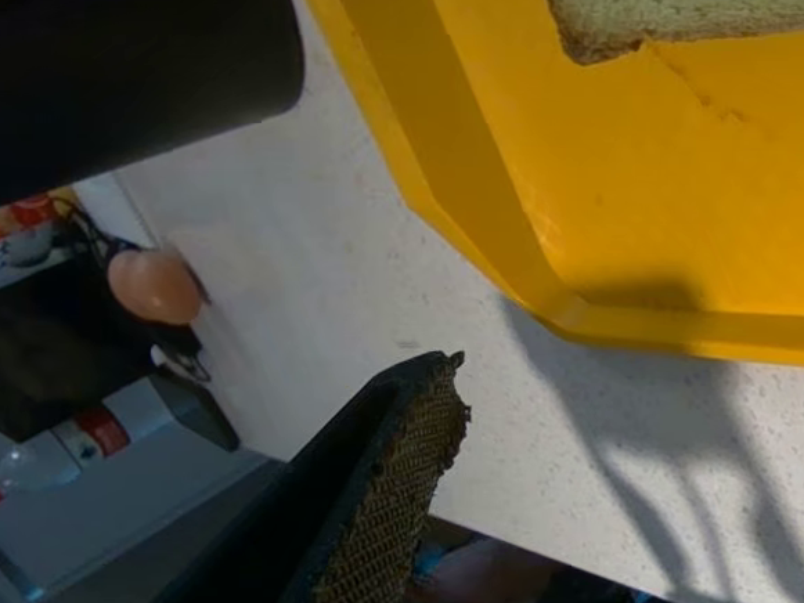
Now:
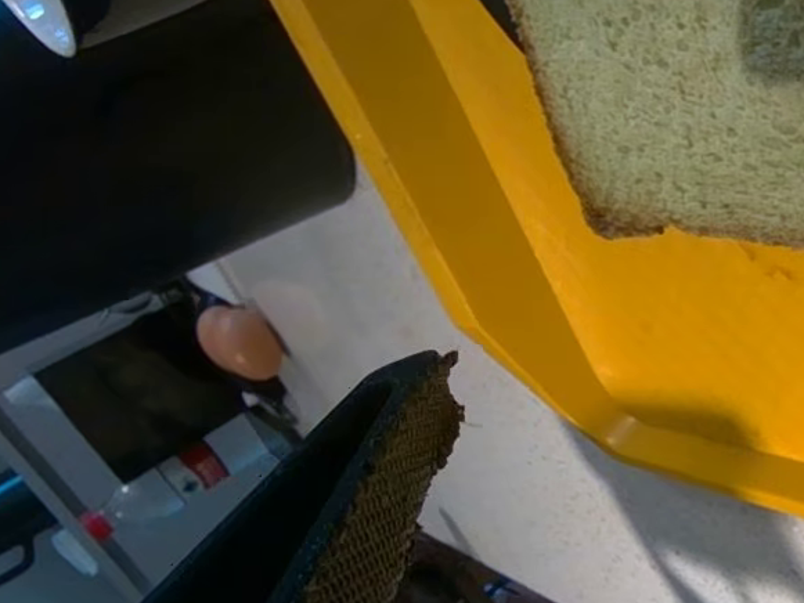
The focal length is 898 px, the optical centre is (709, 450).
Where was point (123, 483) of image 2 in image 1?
[14, 446]
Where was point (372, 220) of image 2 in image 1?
[322, 121]
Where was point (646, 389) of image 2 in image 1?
[596, 267]
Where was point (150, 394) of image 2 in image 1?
[47, 353]
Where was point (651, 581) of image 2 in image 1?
[589, 484]
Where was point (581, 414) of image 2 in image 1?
[532, 297]
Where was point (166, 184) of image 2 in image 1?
[115, 65]
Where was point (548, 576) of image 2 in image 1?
[481, 504]
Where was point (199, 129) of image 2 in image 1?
[150, 13]
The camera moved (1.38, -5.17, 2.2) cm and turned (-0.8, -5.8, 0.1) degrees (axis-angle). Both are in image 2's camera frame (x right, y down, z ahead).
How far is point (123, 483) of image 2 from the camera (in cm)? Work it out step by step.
In image 1: (14, 446)
Lens distortion: too large to triangulate
Estimated depth ≈ 94.8 cm
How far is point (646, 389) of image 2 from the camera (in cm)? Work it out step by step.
In image 1: (596, 267)
Lens distortion: small
Corrected for the turn = (596, 267) rotated by (0.8, 5.8, -0.1) degrees = (687, 255)
Disparity in y = 255 − 389 = -134 px
Pixels from centre = 255 − 450 = -195 px
Depth = (focal length × move down − pixels from centre × move ahead) / disparity = (898 × (-5.17) − (-195) × 2.2) / (-134) = (-4642.66 − (-429)) / (-134) = -4213.66 / (-134) = 31.4 cm
